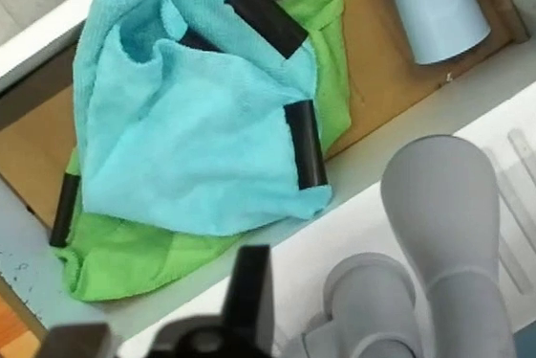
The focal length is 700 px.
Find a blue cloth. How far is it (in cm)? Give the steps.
Location: (182, 135)
Opposite edges: (74, 106), (316, 79)
Size in the image = sqrt((316 - 74)**2 + (106 - 79)**2) = 244 px
True size ~ 14.0 cm
Distance from the camera = focal length * true size / size in the image = 700 * 14.0 / 244 = 40.2 cm
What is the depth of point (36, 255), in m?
0.43
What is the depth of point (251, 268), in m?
0.14
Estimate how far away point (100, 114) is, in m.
0.40
